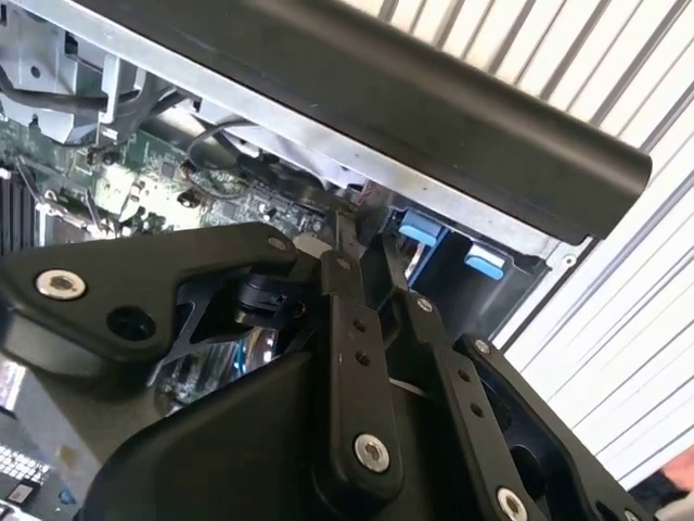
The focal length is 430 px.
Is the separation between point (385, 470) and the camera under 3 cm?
No.
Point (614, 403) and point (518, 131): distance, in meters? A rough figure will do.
It comes to 0.35 m.
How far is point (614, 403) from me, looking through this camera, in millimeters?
383 mm.
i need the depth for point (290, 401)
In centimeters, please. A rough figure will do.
Close to 8 cm.
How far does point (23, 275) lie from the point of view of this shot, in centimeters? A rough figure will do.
Point (23, 275) sits about 7 cm away.
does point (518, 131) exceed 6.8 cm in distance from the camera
Yes.
